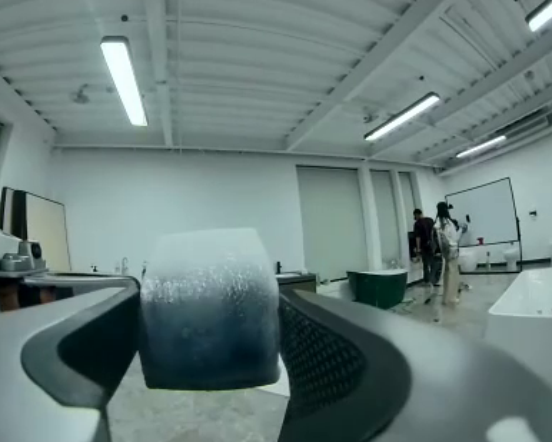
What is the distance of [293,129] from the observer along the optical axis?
3.334 meters

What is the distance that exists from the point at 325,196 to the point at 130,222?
140.18 inches

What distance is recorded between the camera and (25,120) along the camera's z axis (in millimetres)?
1360

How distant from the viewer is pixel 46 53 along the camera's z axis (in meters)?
0.859

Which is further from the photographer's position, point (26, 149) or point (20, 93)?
point (26, 149)

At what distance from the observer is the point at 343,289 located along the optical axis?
13.532 feet

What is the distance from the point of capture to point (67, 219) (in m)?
2.330

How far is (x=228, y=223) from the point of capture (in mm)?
3358

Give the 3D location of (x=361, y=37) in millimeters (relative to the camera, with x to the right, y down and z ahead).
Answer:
(904, -1617, 1610)

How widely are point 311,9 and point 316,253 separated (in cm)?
365.6

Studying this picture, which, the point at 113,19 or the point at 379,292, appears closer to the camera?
the point at 113,19

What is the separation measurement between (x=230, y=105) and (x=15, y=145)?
9.701ft

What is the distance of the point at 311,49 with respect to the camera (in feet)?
5.604

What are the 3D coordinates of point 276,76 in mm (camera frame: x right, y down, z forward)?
(81, -1534, 2047)

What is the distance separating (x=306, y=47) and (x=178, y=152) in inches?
96.77

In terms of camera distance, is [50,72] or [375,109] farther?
[375,109]

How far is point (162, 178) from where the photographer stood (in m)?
2.991
